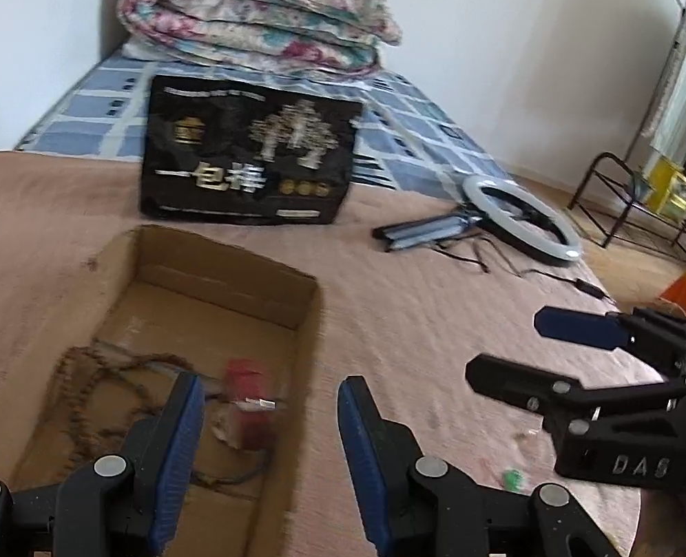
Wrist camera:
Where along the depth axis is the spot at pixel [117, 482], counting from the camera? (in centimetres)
about 6.7 centimetres

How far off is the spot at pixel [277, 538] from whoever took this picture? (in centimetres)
about 18.4 centimetres

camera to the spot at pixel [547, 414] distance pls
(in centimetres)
about 14.2 centimetres

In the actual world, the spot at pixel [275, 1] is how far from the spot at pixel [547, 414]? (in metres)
about 1.072 metres

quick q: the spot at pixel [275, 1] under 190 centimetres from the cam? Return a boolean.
true

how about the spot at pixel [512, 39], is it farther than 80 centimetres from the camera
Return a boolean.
true

